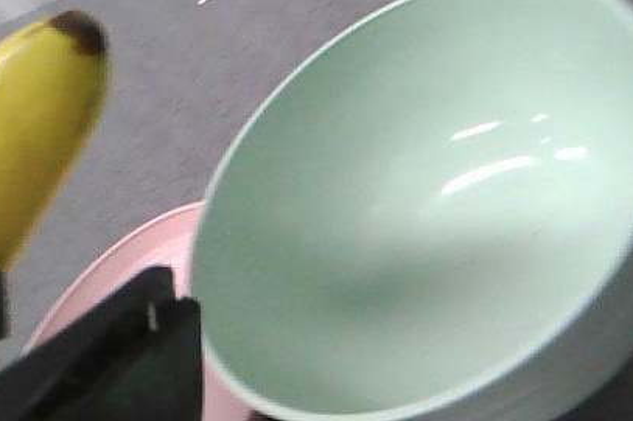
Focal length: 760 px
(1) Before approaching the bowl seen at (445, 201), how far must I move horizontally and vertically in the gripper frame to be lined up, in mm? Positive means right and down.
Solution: [5, 101]
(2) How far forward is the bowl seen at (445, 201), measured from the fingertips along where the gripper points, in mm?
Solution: 230
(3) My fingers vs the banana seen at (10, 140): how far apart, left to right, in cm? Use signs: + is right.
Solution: -11.7
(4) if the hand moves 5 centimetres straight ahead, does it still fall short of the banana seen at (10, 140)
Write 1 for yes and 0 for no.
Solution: 1
